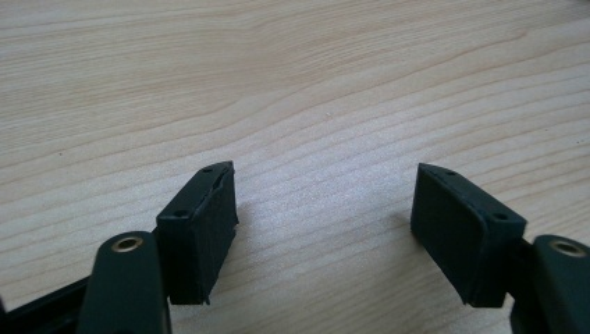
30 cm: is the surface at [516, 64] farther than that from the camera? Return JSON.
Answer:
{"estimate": false}
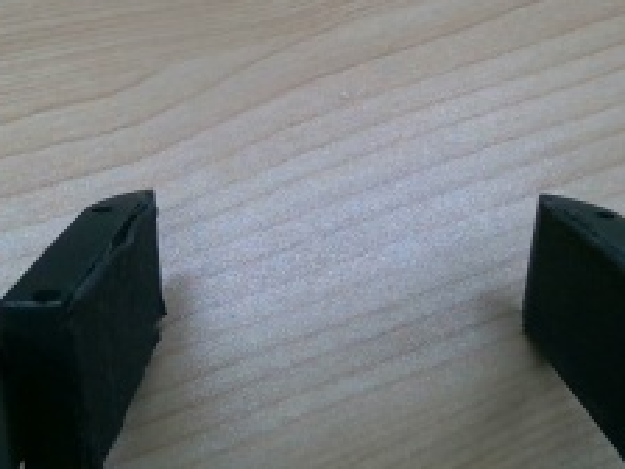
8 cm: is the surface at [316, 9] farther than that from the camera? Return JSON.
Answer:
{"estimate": true}
